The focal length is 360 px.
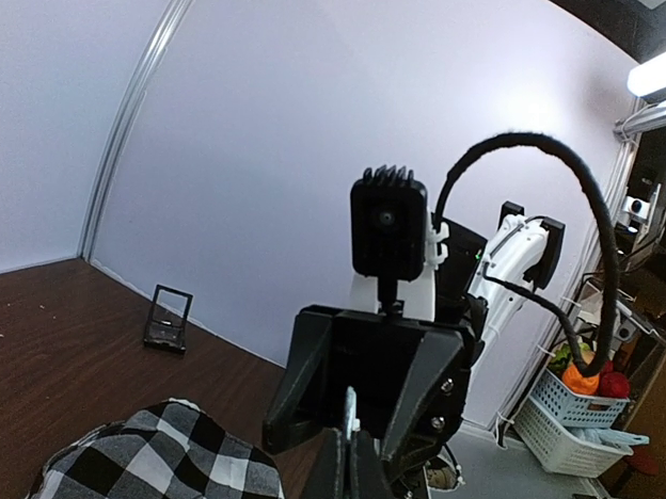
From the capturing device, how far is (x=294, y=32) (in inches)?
25.20

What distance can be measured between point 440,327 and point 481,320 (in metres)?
0.141

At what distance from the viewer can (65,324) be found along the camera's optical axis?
1.455 ft

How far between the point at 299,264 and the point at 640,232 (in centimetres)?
73.5

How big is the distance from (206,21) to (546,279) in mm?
824

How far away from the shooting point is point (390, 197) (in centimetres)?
16.1

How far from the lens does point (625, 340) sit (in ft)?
2.040

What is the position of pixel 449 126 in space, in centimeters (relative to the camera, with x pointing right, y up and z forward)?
(21.7, 23.2, 62.5)

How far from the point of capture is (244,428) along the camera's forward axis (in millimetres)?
433

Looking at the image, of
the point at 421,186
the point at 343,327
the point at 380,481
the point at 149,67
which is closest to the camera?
the point at 380,481

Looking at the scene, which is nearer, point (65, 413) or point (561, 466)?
point (65, 413)

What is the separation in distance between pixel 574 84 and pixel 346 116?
0.490 m

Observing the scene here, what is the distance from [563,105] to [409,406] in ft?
2.397

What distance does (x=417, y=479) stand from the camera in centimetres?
43.2

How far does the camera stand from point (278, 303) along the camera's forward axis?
0.692m

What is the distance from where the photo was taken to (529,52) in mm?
586

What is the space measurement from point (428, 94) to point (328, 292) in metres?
0.425

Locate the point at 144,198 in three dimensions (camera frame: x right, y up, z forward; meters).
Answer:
(-0.409, 0.112, 0.706)

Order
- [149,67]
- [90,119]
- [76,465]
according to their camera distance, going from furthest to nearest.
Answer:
[149,67] > [90,119] > [76,465]

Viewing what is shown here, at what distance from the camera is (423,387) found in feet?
0.440

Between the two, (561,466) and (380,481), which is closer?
(380,481)

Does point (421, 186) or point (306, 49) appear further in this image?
point (306, 49)

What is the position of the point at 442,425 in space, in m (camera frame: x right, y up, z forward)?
(0.055, -0.089, 0.161)
